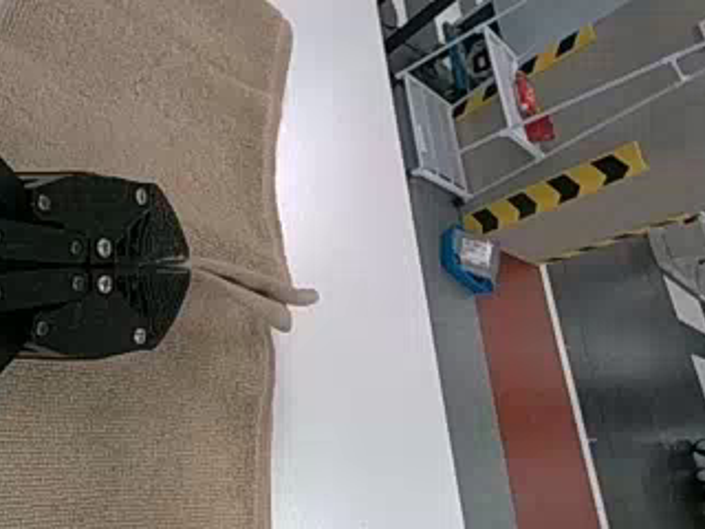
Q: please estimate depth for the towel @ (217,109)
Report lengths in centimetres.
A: That's 33.7 cm.
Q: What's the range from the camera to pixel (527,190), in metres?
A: About 2.127 m.
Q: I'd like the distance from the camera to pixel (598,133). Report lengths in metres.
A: Somewhere near 1.932 m.
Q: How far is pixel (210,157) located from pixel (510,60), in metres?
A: 2.094 m or so.
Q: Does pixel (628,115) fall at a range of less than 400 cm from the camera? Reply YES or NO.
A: YES
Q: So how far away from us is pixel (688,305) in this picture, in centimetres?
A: Estimated at 641.6 cm.
